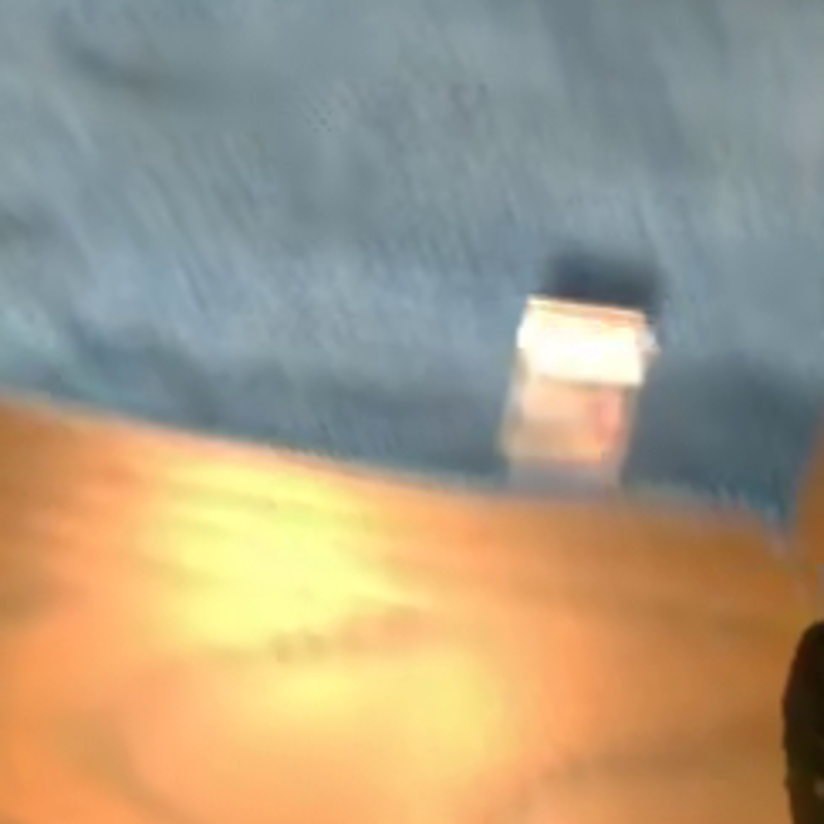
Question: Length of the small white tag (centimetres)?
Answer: 3.6 cm

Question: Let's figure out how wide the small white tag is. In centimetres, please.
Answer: 2.3 cm

